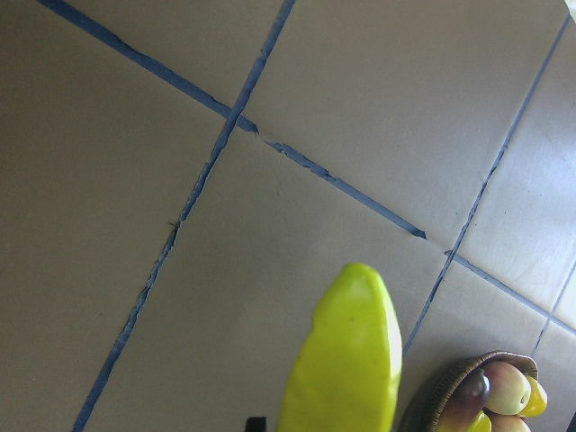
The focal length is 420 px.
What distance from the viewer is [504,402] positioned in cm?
66.1

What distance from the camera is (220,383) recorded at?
17.35 inches

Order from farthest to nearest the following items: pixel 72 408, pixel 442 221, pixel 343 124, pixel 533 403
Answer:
pixel 533 403, pixel 442 221, pixel 343 124, pixel 72 408

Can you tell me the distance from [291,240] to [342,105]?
0.151 metres

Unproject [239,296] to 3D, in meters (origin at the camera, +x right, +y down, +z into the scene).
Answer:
(-0.050, 0.080, 0.427)

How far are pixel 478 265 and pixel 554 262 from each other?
0.252 metres

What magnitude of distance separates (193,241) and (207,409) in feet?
0.620

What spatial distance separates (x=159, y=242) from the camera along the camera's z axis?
367mm

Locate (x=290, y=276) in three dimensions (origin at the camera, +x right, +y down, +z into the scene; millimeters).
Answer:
(2, 64, 456)

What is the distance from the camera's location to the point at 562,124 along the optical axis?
68.1cm

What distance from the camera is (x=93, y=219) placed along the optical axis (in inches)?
13.11

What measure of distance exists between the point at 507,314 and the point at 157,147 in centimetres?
67.2

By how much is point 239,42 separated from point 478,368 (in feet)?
2.034

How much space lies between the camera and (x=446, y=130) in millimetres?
533

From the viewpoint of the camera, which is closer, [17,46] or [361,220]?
[17,46]

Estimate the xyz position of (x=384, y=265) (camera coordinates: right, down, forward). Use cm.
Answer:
(12.3, 5.9, 53.4)

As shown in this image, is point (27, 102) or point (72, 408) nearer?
point (27, 102)

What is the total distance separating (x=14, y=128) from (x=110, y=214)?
9.0 cm

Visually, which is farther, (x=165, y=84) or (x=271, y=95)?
(x=271, y=95)

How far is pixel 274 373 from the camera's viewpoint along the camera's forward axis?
1.570 feet

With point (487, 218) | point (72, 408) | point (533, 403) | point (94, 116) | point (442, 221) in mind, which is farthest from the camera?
point (533, 403)

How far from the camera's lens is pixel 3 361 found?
1.060 ft

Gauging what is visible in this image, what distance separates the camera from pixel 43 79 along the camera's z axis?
29.2cm
